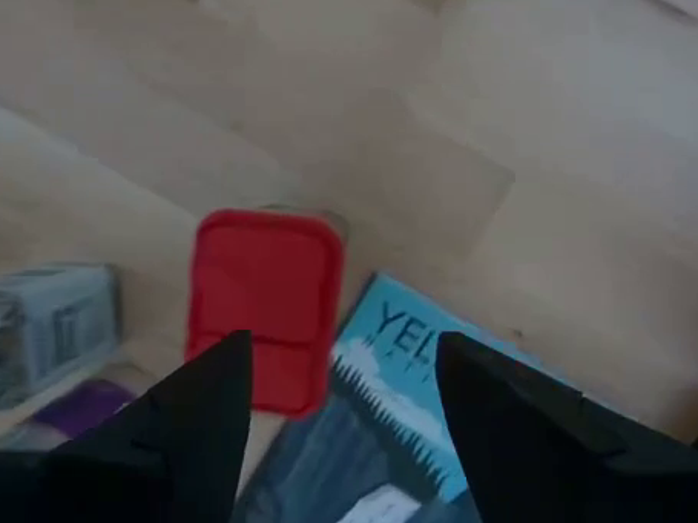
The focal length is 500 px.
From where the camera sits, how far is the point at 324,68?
0.224 meters

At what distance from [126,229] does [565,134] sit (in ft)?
0.682

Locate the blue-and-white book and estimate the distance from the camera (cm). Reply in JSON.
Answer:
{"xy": [418, 385], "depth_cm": 23.5}

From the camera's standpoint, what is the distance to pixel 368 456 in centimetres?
24.2

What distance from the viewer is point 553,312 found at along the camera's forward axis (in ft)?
0.777

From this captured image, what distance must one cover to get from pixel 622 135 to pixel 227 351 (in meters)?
0.208

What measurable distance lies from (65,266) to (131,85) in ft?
0.305

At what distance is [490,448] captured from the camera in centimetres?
8.4

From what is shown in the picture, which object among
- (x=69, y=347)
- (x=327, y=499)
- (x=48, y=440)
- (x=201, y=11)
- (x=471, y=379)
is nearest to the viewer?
(x=471, y=379)

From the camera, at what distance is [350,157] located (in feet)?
0.752

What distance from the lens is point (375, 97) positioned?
225mm

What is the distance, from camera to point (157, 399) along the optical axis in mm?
68

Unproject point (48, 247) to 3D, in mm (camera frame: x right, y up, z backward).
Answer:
(-153, 7, -238)

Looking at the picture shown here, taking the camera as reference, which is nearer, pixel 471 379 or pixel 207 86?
pixel 471 379

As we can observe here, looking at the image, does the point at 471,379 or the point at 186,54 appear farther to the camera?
the point at 186,54

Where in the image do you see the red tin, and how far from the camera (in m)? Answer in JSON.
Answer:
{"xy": [266, 305], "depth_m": 0.158}

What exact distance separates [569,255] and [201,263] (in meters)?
0.165

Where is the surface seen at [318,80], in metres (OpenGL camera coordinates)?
(-0.014, 0.082, -0.225)

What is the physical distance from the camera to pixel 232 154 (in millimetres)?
230
